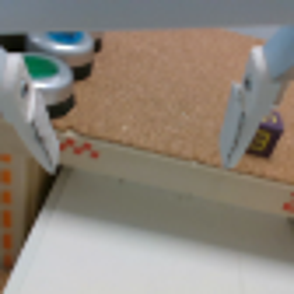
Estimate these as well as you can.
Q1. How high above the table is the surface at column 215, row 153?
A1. 0.0 cm

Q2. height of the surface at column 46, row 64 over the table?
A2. 3.7 cm

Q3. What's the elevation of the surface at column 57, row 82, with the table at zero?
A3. 3.5 cm

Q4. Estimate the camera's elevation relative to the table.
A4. 20.6 cm

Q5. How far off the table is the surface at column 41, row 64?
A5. 3.7 cm

